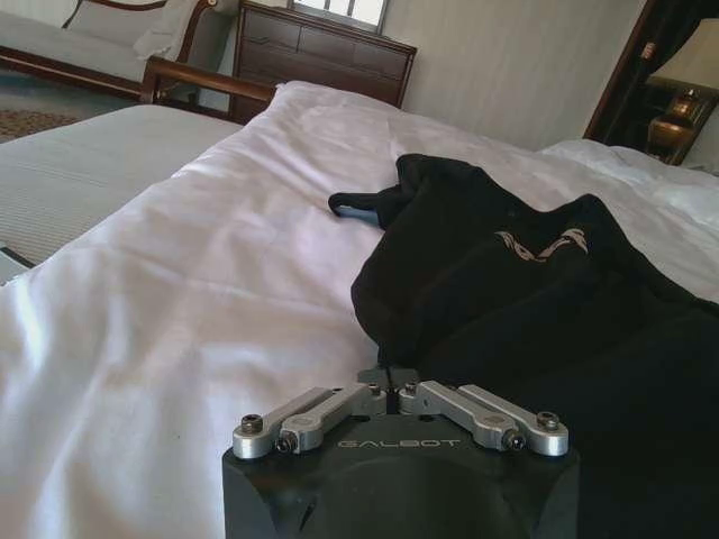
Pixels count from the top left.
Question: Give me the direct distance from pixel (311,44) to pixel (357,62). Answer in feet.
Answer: 1.0 feet.

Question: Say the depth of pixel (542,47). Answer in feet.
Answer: 10.8 feet.

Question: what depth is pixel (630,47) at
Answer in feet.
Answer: 10.4 feet.

